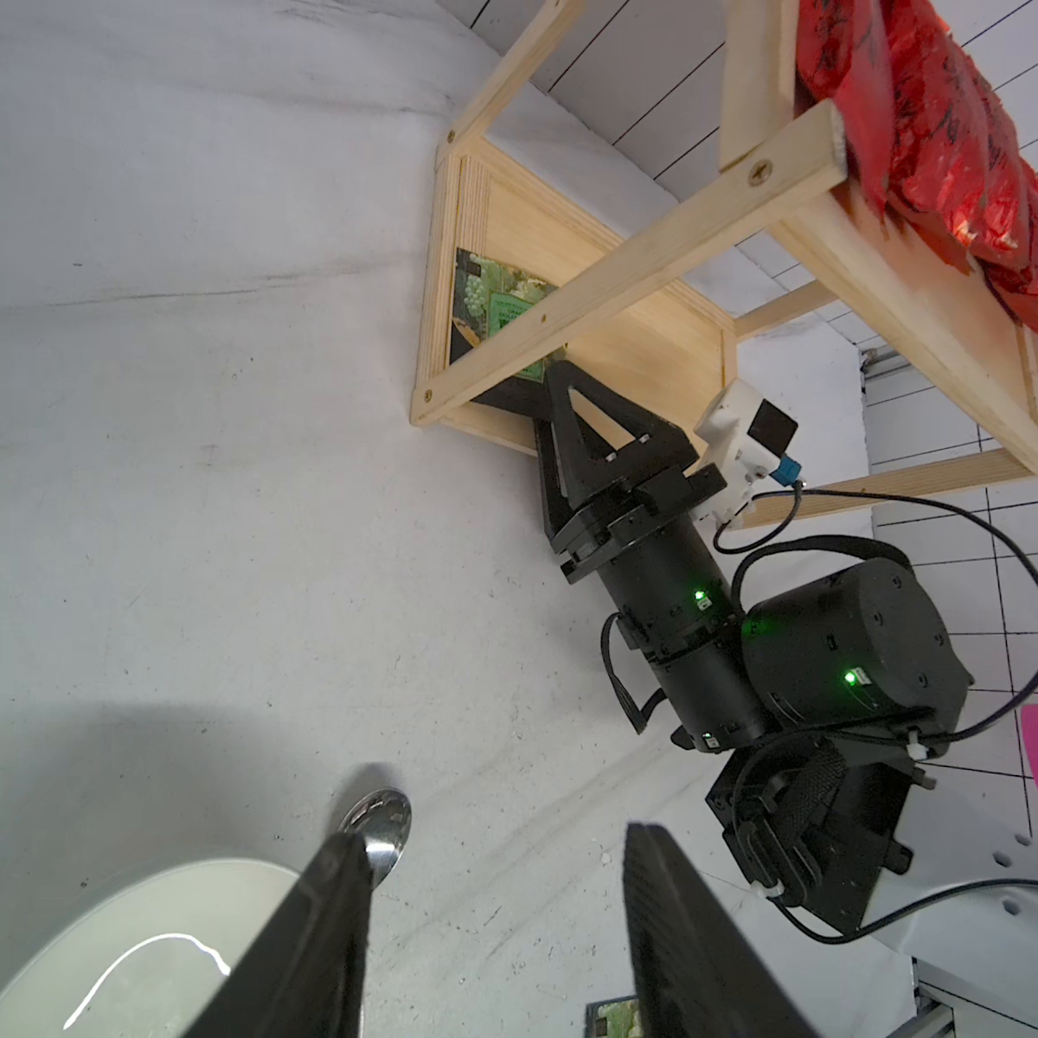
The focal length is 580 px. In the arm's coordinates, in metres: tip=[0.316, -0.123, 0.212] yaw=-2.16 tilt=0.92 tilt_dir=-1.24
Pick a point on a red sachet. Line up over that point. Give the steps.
Red sachet: pixel (836, 55)
Where the gripper would land: (196, 735)
Error right in the image ≈ 0.103 m
Error up in the image ≈ 0.188 m
Image right, in the arm's axes = (cos(yaw), sin(yaw)) = (cos(-2.16), sin(-2.16)) = (-0.556, -0.831)
Image up, in the arm's axes = (-sin(yaw), cos(yaw)) = (0.831, -0.556)
Move = error right × image right + error up × image up = 0.103 × (-0.556, -0.831) + 0.188 × (0.831, -0.556) = (0.099, -0.190) m
Goal = tip + move = (0.316, -0.123) + (0.099, -0.190) = (0.415, -0.313) m
Distance to move = √(0.099² + (-0.190)²) = 0.214 m
Lined up before moving (within 0.02 m)? 0.214 ≥ 0.02, so no
